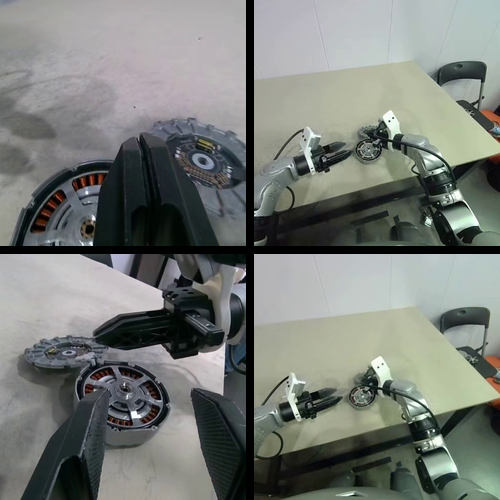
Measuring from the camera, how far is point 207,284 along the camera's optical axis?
0.167m

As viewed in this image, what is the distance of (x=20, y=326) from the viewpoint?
0.829ft

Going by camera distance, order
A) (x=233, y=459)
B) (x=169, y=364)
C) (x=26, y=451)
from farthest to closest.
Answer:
(x=169, y=364), (x=26, y=451), (x=233, y=459)

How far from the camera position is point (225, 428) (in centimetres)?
6.6

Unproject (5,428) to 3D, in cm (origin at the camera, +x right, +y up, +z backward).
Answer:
(-8.8, -3.9, -15.5)

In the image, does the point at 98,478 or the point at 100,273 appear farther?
the point at 100,273

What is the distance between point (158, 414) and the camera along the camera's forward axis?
0.166 meters

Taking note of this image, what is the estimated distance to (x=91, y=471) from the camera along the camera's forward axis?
6.7cm

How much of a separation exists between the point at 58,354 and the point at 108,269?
41.1 centimetres

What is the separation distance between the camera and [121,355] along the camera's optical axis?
0.260 m

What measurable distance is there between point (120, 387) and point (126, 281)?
40.9cm

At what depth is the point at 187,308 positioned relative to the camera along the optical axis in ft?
0.557

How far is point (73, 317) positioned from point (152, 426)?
218mm

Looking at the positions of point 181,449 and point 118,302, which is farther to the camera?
point 118,302

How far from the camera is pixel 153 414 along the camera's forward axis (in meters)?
0.167

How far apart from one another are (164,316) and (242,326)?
91 mm

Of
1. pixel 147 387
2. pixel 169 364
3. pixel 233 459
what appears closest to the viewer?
pixel 233 459

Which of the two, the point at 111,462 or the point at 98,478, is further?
the point at 111,462

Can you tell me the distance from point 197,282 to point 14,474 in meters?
0.195

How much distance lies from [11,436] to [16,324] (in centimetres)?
15.7

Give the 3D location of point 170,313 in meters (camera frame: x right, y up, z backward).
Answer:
(0.044, 0.058, -0.182)

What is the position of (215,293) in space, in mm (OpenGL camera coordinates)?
(77, 70, -163)

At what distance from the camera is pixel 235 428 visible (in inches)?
2.48
